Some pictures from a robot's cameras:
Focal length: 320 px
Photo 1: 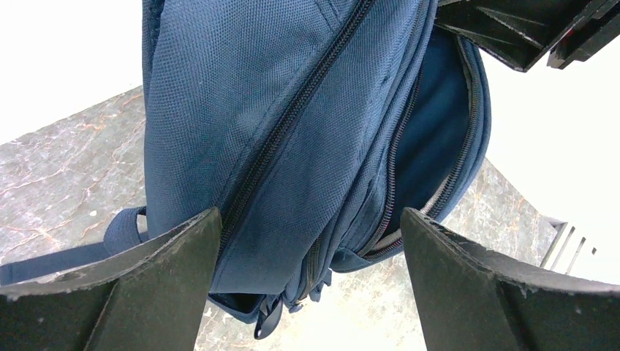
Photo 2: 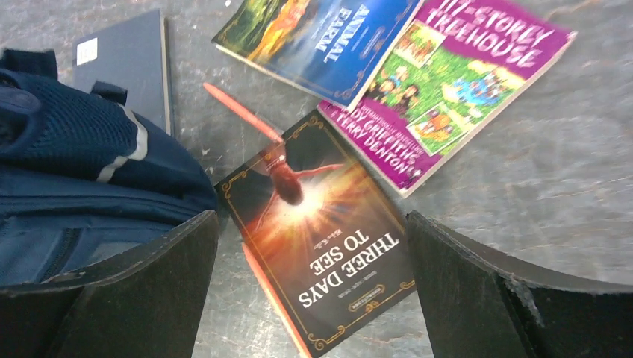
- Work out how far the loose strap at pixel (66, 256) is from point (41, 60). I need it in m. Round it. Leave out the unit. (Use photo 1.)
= 0.25
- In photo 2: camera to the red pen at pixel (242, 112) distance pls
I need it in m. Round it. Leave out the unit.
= 0.37
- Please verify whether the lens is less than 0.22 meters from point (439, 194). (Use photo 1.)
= Yes
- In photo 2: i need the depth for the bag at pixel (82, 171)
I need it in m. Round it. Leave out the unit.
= 0.22
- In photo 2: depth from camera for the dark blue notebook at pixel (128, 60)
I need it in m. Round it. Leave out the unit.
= 0.43
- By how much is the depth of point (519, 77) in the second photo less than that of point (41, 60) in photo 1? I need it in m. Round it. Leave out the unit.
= 0.12
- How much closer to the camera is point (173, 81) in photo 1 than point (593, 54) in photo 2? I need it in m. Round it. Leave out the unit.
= 0.19
